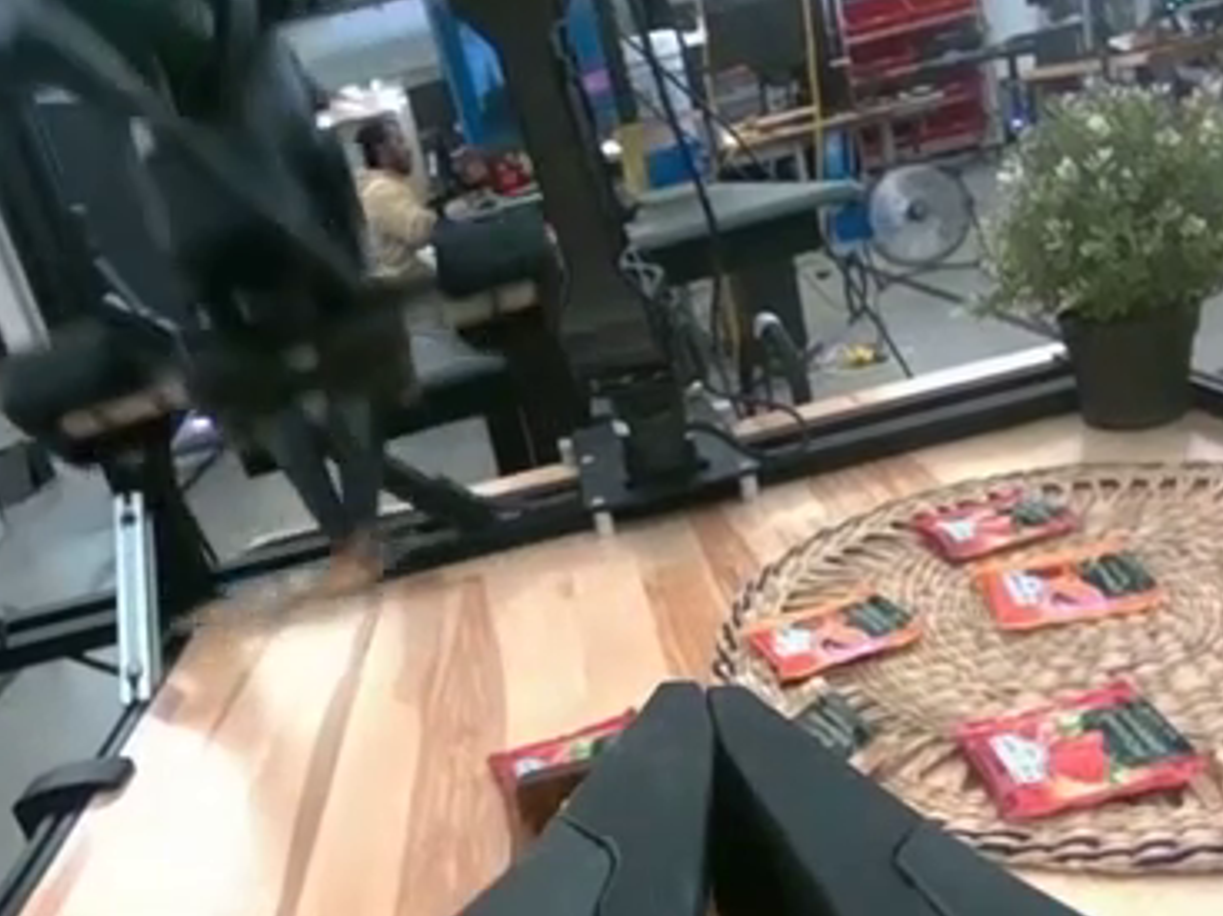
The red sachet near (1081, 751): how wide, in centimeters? 7.6
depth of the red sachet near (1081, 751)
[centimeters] 41.0
